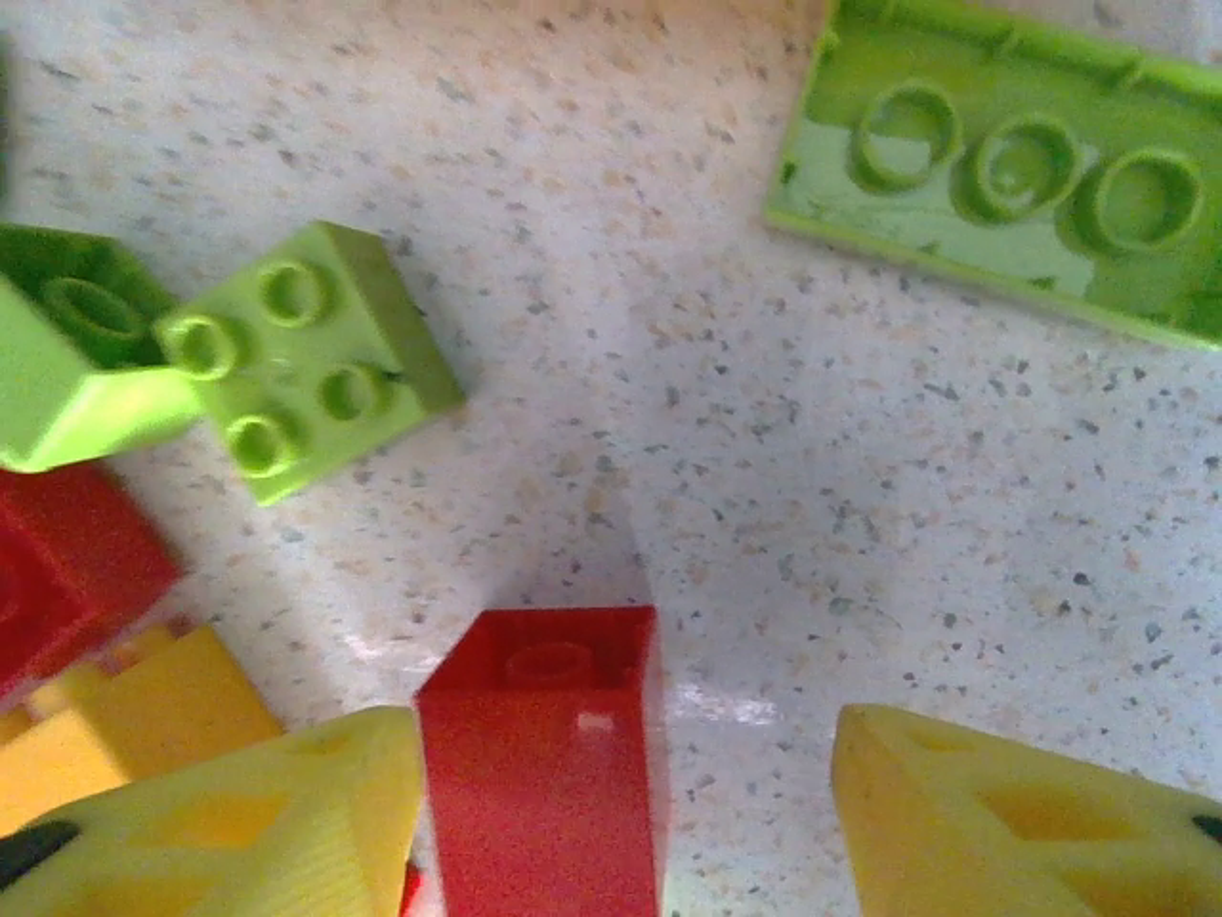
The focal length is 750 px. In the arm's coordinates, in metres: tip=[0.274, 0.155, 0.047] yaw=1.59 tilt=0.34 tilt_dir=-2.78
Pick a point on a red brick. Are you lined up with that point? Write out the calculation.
Red brick: pixel (545, 767)
Spot straight below the gripper: (629, 723)
Error right in the picture ≈ -0.011 m
Error up in the picture ≈ -0.007 m
Picture right, in the arm's axes = (cos(yaw), sin(yaw)) = (cos(1.59), sin(1.59)) = (-0.019, 1.000)
Picture up, in the arm's axes = (-sin(yaw), cos(yaw)) = (-1.000, -0.019)
Move = error right * picture right + error up * picture up = -0.011 * (-0.019, 1.000) + (-0.007) * (-1.000, -0.019) = (0.007, -0.011) m
Goal = tip + move = (0.274, 0.155) + (0.007, -0.011) = (0.281, 0.144) m
Distance to move = sqrt(0.007^2 + (-0.011)^2) = 0.013 m
Lined up (within 0.02 m)? 0.013 < 0.02, so yes
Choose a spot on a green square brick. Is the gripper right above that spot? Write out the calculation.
Green square brick: pixel (314, 352)
Spot straight below the gripper: (629, 723)
Error right in the picture ≈ -0.046 m
Error up in the picture ≈ 0.049 m
Picture right, in the arm's axes = (cos(yaw), sin(yaw)) = (cos(1.59), sin(1.59)) = (-0.019, 1.000)
Picture up, in the arm's axes = (-sin(yaw), cos(yaw)) = (-1.000, -0.019)
Move = error right * picture right + error up * picture up = -0.046 * (-0.019, 1.000) + 0.049 * (-1.000, -0.019) = (-0.048, -0.047) m
Goal = tip + move = (0.274, 0.155) + (-0.048, -0.047) = (0.226, 0.108) m
Distance to move = sqrt((-0.048)^2 + (-0.047)^2) = 0.067 m
Lined up (within 0.02 m)? 0.067 >= 0.02, so no
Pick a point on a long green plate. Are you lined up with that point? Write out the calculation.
Long green plate: pixel (1012, 180)
Spot straight below the gripper: (629, 723)
Error right in the picture ≈ 0.052 m
Error up in the picture ≈ 0.071 m
Picture right, in the arm's axes = (cos(yaw), sin(yaw)) = (cos(1.59), sin(1.59)) = (-0.019, 1.000)
Picture up, in the arm's axes = (-sin(yaw), cos(yaw)) = (-1.000, -0.019)
Move = error right * picture right + error up * picture up = 0.052 * (-0.019, 1.000) + 0.071 * (-1.000, -0.019) = (-0.072, 0.051) m
Goal = tip + move = (0.274, 0.155) + (-0.072, 0.051) = (0.202, 0.206) m
Distance to move = sqrt((-0.072)^2 + 0.051^2) = 0.088 m
Lined up (within 0.02 m)? 0.088 >= 0.02, so no
